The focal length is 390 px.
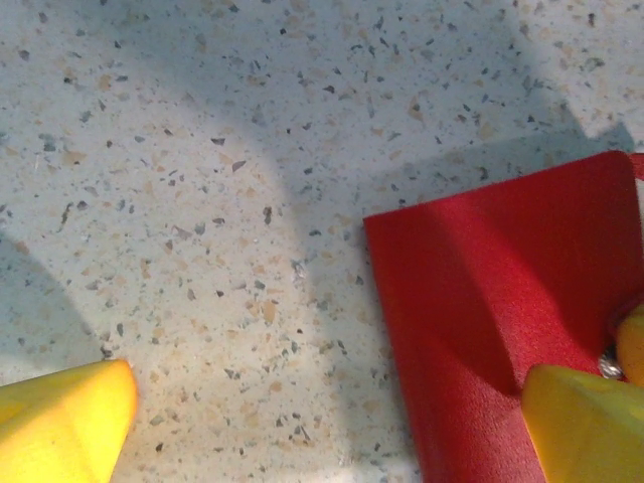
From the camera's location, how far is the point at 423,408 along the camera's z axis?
0.097 m

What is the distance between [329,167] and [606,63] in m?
0.084

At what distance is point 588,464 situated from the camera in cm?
7.2

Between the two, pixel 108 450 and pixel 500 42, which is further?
pixel 500 42

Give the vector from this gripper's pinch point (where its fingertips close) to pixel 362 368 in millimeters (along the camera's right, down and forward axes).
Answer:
(10, 0, 11)

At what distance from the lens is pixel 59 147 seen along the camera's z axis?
9.2 centimetres

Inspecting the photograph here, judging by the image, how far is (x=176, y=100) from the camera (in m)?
0.095

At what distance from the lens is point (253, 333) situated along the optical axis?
10.0cm

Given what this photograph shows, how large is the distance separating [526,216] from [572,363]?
0.130 feet

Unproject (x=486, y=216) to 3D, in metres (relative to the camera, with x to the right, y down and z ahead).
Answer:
(0.039, -0.006, 0.092)

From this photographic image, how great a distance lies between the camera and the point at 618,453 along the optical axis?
65 mm

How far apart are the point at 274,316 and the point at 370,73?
0.067 metres

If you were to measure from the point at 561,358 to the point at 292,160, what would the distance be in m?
0.084

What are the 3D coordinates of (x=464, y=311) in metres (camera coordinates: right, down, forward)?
(0.034, 0.017, 0.094)

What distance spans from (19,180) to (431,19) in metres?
0.110

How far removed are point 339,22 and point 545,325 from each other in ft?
0.300

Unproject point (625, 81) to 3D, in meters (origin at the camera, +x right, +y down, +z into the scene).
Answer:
(0.086, -0.045, 0.110)

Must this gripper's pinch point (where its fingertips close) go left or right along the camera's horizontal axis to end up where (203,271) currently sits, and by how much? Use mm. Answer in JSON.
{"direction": "left", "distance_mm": 31}

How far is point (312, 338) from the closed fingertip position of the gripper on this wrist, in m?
0.013

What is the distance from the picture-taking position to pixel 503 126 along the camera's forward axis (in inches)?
4.17

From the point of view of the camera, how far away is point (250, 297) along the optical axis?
0.328 ft

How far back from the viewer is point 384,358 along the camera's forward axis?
0.105m

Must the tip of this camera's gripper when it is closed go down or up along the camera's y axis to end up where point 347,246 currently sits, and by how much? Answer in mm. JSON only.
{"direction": "up", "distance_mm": 33}

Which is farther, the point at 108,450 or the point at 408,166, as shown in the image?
the point at 408,166
